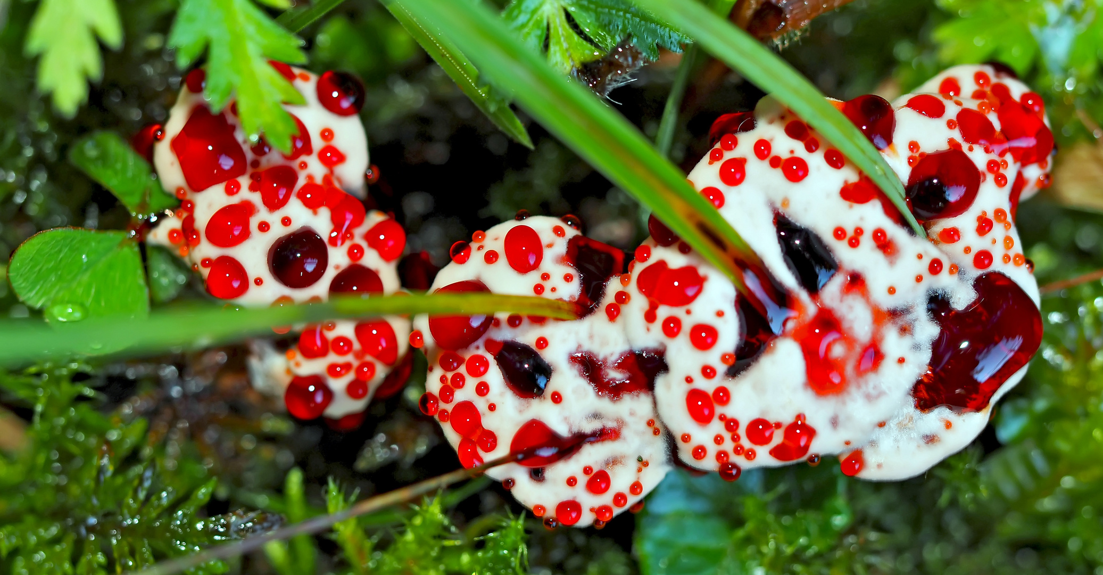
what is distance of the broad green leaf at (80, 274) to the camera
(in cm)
approx. 6.9 centimeters
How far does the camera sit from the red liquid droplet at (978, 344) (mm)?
approx. 61 millimeters
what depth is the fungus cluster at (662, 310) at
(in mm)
approx. 61 millimeters
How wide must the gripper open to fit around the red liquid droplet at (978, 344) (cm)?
approx. 0.8 centimeters
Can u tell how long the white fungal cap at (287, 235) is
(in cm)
approx. 3.0 centimeters
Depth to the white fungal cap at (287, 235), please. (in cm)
approx. 6.7 centimeters
